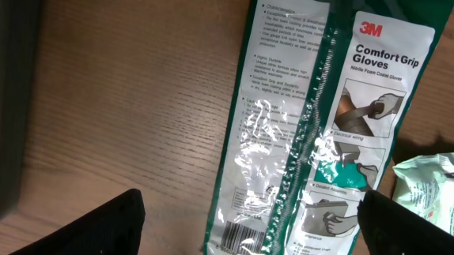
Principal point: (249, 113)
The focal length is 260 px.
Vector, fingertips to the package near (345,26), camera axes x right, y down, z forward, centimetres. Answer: (6.7, -9.4, 8.2)
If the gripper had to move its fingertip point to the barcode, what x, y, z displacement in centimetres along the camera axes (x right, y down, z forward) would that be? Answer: (-0.6, 7.9, 13.3)
